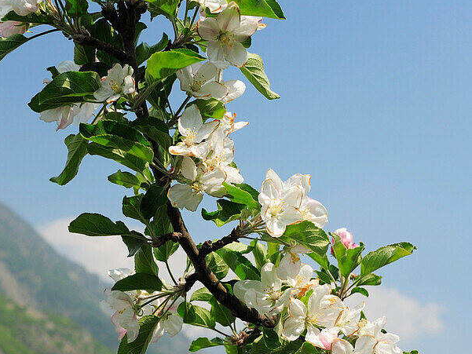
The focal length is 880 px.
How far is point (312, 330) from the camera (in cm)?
60.5
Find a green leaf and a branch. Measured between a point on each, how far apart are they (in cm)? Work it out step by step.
Green leaf: at (104, 228), depth ~ 62.5 cm
Branch: at (187, 240), depth ~ 62.2 cm
Difference in the image plane ~ 5.9 cm
Depth difference = 62.5 - 62.2 = 0.3 cm
Straight-line distance = sqrt(difference in the image plane**2 + depth difference**2) = sqrt(5.9**2 + 0.3**2) = 5.9 cm
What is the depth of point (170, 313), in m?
0.66
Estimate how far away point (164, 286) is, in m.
0.65
